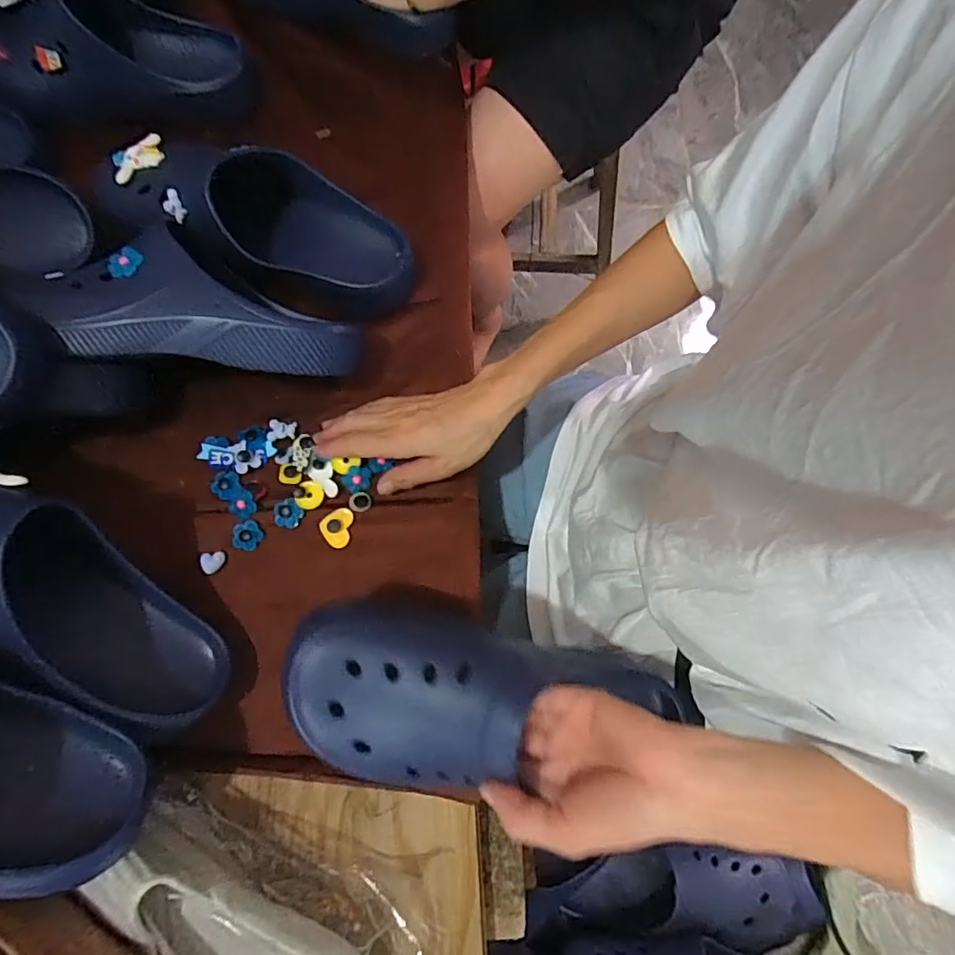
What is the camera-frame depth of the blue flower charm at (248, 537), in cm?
44.8
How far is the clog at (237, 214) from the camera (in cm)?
47.6
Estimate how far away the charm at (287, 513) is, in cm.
45.1
